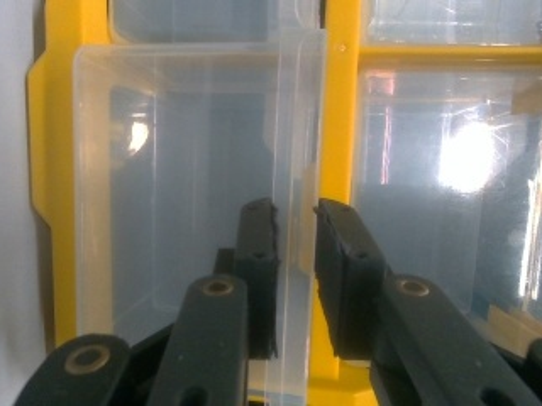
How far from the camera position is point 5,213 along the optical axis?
0.127m

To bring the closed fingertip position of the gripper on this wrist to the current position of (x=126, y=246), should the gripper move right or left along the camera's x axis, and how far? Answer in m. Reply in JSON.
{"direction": "left", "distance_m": 0.056}

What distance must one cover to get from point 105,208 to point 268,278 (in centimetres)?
7.7

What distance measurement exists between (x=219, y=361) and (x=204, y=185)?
0.242 feet

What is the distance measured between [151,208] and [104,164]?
0.84 inches

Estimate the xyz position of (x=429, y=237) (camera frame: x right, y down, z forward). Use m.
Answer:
(0.072, 0.016, 0.170)

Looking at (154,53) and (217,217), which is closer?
(154,53)

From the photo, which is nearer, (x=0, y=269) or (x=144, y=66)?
(x=144, y=66)

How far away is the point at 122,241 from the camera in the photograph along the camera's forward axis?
12.7cm

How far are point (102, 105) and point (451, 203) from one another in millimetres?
147

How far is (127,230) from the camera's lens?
4.93 inches

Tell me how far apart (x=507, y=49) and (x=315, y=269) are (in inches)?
4.05

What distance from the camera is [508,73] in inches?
5.06

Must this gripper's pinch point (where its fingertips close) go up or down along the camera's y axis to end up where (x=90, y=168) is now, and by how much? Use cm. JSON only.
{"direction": "up", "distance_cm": 1.8}

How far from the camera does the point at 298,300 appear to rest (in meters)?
0.093

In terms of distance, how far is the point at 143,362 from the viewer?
0.061 metres

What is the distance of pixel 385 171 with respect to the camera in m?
0.169

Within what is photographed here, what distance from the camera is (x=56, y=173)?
0.433 ft

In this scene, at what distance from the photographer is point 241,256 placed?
2.86 inches

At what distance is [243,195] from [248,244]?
41 mm

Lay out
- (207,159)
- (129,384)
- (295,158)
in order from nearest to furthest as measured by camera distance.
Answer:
1. (129,384)
2. (295,158)
3. (207,159)

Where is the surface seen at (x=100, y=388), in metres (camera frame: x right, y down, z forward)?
(-0.024, 0.026, 0.050)

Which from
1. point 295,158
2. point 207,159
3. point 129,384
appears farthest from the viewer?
point 207,159

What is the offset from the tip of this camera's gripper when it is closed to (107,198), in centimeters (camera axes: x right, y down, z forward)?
(-6.1, -0.8, 1.0)

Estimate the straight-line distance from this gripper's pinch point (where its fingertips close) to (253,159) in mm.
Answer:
23

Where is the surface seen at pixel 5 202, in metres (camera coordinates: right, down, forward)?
(-0.094, 0.000, 0.127)
